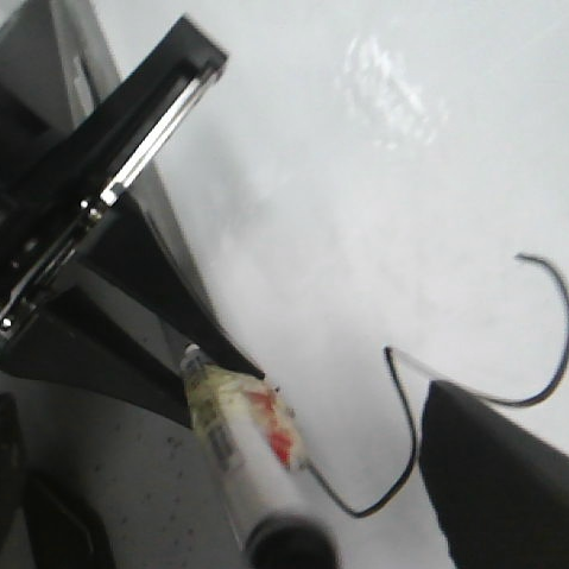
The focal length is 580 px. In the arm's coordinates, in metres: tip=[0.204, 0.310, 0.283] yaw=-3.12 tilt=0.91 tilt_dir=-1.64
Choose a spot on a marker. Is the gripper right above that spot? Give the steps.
Marker: at (250, 457)
Where the gripper would land: (222, 444)
Offset right in the image ≈ 0.005 m
Offset up in the image ≈ -0.004 m
Image right, in the arm's axes = (cos(yaw), sin(yaw)) = (cos(-3.12), sin(-3.12)) = (-1.000, -0.022)
Image up, in the arm's axes = (-sin(yaw), cos(yaw)) = (0.022, -1.000)
Move = offset right × image right + offset up × image up = 0.005 × (-1.000, -0.022) + (-0.004) × (0.022, -1.000) = (-0.005, 0.004) m
New position = tip + move = (0.204, 0.310) + (-0.005, 0.004) = (0.199, 0.314) m
Distance to move = √((-0.005)² + 0.004²) = 0.006 m
Lined up (within 0.02 m)? 0.006 < 0.02, so yes
